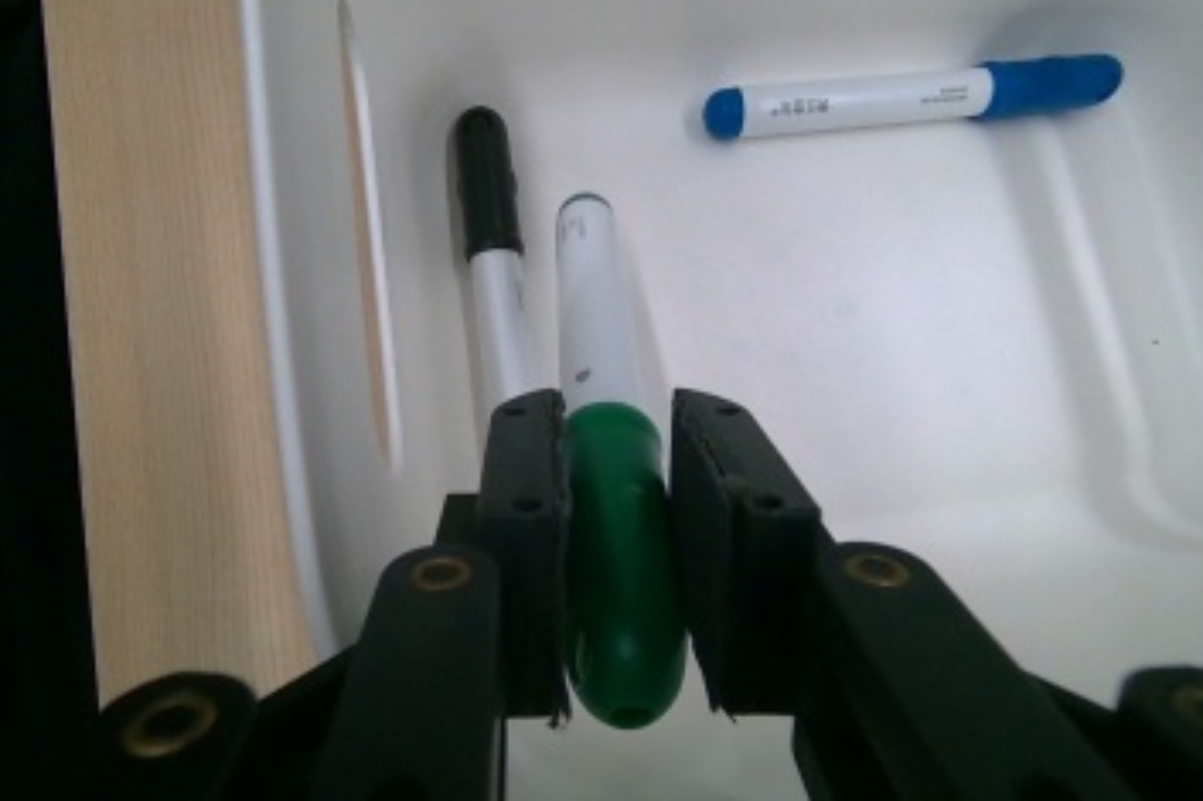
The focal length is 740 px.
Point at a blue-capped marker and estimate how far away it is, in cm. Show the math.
Location: (1000, 90)
Edge pixels: (703, 112), (1117, 81)
Apparent size = √((1117 − 703)² + (112 − 81)²) = 415 px
Actual size ≈ 13.0 cm
Distance = focal length × actual size ÷ apparent size = 740 × 13.0 ÷ 415 = 23.2 cm
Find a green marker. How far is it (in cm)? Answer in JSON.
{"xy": [628, 628], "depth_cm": 8.5}
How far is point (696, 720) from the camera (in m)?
0.211
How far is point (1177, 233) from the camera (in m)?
0.230
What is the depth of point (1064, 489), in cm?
22.8
